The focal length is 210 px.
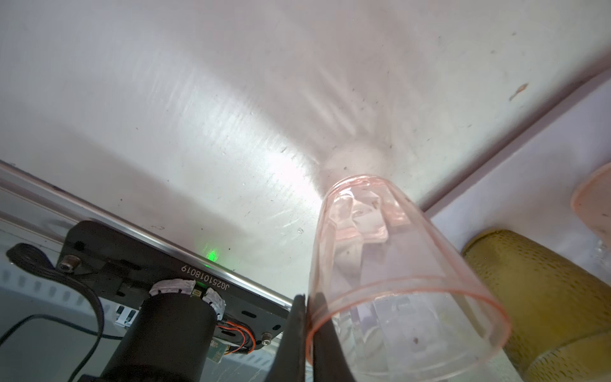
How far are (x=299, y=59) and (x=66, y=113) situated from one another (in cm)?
13.8

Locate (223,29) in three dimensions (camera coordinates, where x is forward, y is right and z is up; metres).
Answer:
(0.108, -0.042, 0.074)

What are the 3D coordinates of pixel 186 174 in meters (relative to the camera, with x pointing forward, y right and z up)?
(0.146, -0.082, 0.008)

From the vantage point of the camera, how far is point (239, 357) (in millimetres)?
267

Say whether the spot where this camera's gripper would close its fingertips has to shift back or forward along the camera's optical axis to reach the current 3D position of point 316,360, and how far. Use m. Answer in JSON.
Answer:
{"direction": "back", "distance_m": 0.033}

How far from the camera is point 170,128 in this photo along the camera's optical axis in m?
0.131

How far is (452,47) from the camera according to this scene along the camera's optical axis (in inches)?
4.56

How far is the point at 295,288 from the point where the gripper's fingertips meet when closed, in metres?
0.125

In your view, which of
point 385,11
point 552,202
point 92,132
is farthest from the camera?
point 552,202

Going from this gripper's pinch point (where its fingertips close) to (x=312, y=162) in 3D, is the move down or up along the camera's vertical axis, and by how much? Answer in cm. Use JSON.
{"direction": "up", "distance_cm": 6.7}

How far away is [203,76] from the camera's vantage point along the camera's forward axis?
11.7cm

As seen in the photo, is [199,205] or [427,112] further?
[199,205]

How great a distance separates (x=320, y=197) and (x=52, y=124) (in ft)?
0.555

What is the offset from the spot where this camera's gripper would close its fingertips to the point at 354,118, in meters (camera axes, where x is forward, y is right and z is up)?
(0.038, 0.030, 0.091)

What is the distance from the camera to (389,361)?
0.100 metres

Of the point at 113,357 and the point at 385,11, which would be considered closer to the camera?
the point at 385,11

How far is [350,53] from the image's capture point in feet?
0.377

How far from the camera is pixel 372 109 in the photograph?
0.130m

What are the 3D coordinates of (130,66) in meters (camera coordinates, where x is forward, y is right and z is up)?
(0.114, -0.094, 0.060)

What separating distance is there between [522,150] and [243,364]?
35.1cm

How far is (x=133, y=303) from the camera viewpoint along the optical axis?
169 mm

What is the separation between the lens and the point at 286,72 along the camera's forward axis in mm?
118

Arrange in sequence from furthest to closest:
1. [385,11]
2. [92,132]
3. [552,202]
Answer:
[552,202], [92,132], [385,11]

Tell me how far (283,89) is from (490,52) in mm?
116

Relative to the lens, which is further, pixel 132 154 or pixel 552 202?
pixel 552 202

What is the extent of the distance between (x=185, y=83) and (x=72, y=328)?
0.262 m

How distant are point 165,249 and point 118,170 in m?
0.068
